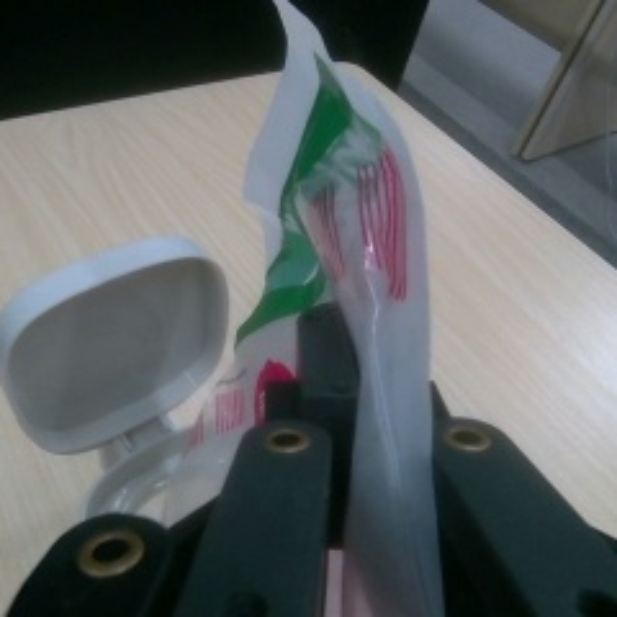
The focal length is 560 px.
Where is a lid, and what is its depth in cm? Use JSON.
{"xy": [111, 340], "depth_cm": 17.1}
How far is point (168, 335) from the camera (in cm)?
18.9
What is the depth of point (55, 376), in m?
0.165
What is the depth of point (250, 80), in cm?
57.3
